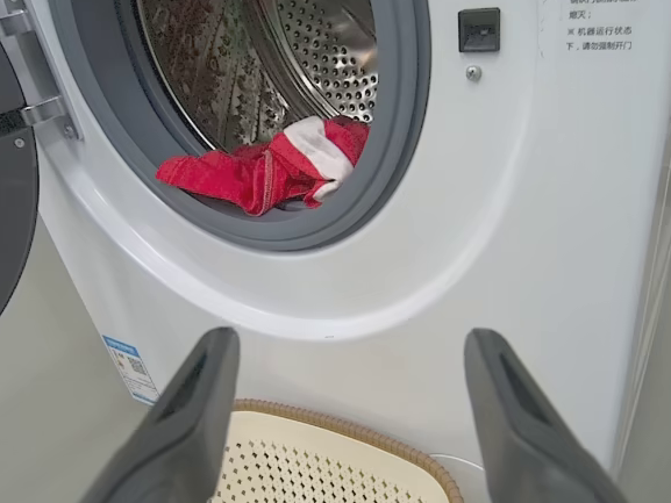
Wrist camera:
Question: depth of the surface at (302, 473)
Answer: 56.9 centimetres

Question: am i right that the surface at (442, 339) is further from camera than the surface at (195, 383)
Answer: yes

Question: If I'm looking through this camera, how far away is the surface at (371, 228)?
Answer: 42.5 centimetres

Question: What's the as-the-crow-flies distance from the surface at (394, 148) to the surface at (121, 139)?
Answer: 27.9 centimetres

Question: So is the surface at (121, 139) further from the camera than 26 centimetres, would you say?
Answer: yes

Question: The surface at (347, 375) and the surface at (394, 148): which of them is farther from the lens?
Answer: the surface at (347, 375)

